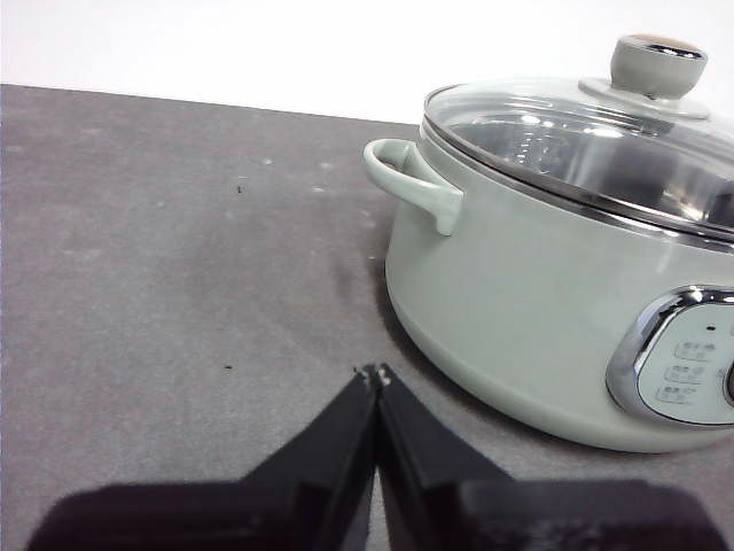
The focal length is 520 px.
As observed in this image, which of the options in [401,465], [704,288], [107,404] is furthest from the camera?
[107,404]

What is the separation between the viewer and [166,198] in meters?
0.46

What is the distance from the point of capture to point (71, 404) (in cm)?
26.0

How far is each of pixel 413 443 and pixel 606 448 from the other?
0.23 metres

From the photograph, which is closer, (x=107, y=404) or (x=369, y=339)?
(x=107, y=404)

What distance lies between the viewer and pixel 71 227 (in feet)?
1.30

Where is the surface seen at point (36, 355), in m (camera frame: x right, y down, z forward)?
(-0.184, 0.043, 0.283)

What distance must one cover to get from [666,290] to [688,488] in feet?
0.43

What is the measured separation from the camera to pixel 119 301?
1.093 feet

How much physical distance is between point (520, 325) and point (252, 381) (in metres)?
0.15

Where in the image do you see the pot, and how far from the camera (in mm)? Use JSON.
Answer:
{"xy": [539, 311], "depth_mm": 239}

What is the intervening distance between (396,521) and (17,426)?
228mm

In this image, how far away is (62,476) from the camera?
22.7cm

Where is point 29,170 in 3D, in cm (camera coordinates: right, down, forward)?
(-30.7, -9.4, 46.4)

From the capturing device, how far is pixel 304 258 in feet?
1.35

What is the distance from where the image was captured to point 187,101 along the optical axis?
2.327 ft

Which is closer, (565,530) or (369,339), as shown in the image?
(565,530)

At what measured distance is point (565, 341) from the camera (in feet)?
0.78
